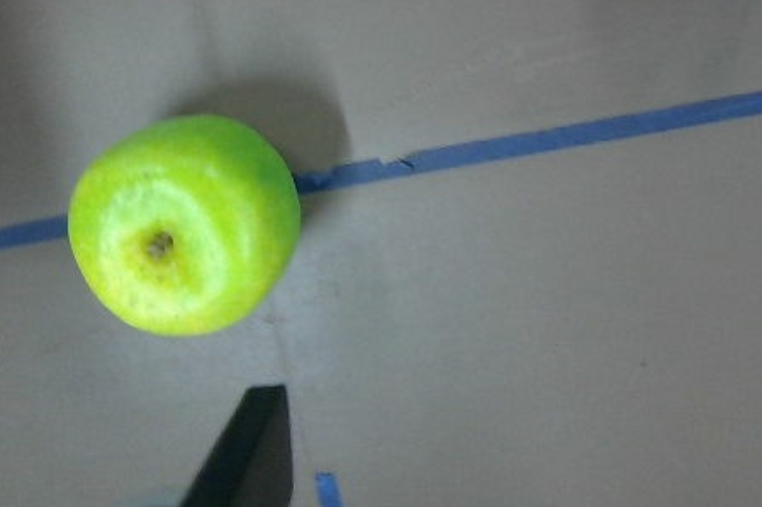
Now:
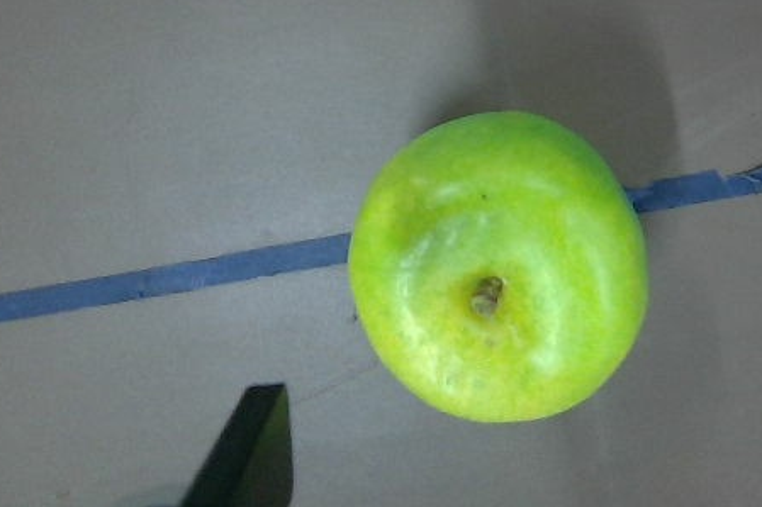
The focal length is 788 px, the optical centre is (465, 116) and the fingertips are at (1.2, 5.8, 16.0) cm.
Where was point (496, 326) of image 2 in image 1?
[164, 266]
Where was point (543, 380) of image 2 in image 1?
[198, 303]
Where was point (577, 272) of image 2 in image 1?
[220, 227]
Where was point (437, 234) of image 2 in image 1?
[122, 201]
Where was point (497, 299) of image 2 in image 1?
[165, 247]
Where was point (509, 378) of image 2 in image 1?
[174, 302]
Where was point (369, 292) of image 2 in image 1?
[78, 243]
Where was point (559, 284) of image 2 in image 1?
[206, 235]
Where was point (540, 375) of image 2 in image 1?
[195, 300]
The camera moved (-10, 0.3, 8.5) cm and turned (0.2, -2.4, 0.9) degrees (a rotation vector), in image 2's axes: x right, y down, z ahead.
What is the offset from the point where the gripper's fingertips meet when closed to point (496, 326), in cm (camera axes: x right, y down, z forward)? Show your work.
Same point in image 1: (164, 266)
Lens distortion: small
Without the rotation = (164, 266) rotated by (-0.2, 2.4, -0.9) degrees = (203, 271)
Shift in x = 203 − 496 = -293 px
Pixels from centre = 203 − 465 = -262 px
Depth = (focal length × move right − pixels from centre × move ahead) / shift = (788 × (-10) − (-262) × 8.5) / (-293) = (-7880 − (-2227)) / (-293) = -5653 / (-293) = 19.3 cm
Right of the camera = (x − centre x) × depth / focal length = (496 − 465) × 19.3 / 788 = 0.8 cm
Down from the camera = (y − centre y) × depth / focal length = (326 − 116) × 19.3 / 788 = 5.1 cm
From the fingertips = (right, down, depth) − fingertips = (0.8, 5.1, 19.3) − (1.2, 5.8, 16.0) = (-0.4, -0.7, 3.3) cm
Between the fingers? no
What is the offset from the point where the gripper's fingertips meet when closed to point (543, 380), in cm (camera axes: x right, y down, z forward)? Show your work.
Same point in image 1: (198, 303)
Lens distortion: small
Without the rotation = (198, 303) rotated by (-0.2, 2.4, -0.9) degrees = (237, 307)
Shift in x = 237 − 543 = -306 px
Pixels from centre = 237 − 465 = -228 px
Depth = (focal length × move right − pixels from centre × move ahead) / shift = (788 × (-10) − (-228) × 8.5) / (-306) = (-7880 − (-1938)) / (-306) = -5942 / (-306) = 19.4 cm
Right of the camera = (x − centre x) × depth / focal length = (543 − 465) × 19.4 / 788 = 1.9 cm
Down from the camera = (y − centre y) × depth / focal length = (380 − 116) × 19.4 / 788 = 6.5 cm
From the fingertips = (right, down, depth) − fingertips = (1.9, 6.5, 19.4) − (1.2, 5.8, 16.0) = (0.7, 0.7, 3.4) cm
Between the fingers? no
